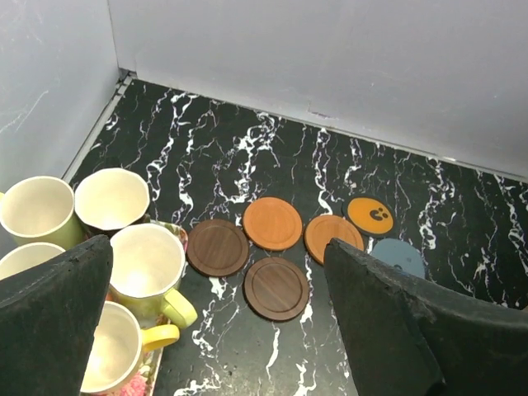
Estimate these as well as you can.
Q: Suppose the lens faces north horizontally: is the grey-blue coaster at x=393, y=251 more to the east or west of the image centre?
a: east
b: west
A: a
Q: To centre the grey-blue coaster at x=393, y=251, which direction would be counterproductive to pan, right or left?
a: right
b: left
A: b
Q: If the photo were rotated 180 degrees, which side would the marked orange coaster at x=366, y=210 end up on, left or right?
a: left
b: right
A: a
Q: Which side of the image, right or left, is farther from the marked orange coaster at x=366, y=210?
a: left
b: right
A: a
